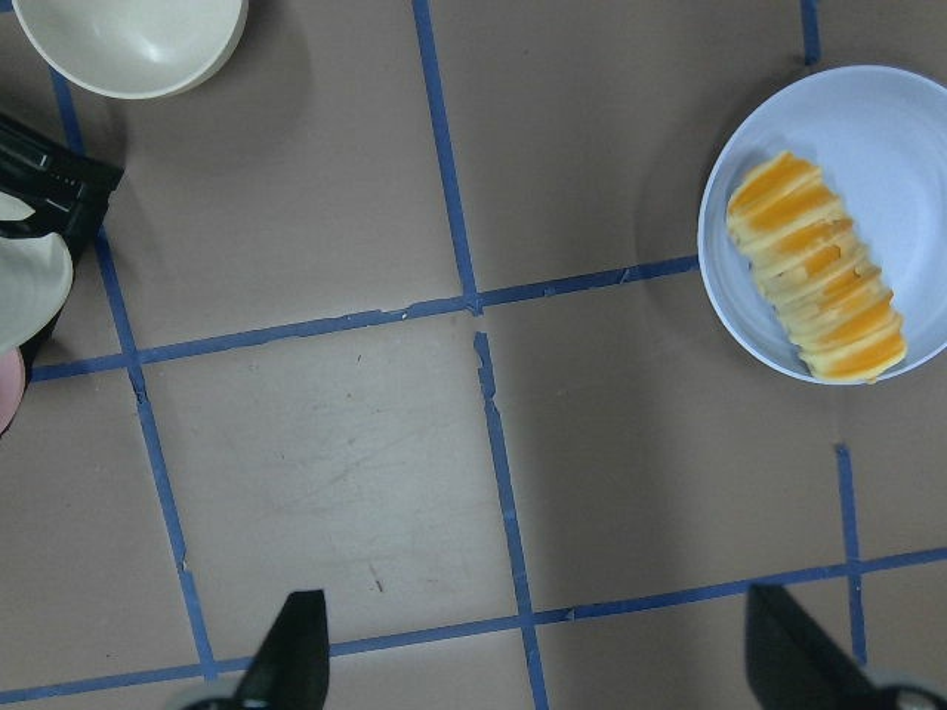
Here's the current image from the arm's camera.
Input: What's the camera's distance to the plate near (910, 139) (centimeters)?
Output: 44.5 cm
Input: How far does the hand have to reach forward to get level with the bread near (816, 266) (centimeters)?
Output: 26.8 cm
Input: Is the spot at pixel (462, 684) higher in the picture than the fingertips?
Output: no
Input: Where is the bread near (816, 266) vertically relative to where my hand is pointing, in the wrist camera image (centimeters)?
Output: up 8.3 cm
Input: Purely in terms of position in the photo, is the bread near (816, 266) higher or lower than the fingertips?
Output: higher
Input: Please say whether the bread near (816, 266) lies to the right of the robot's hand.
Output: yes
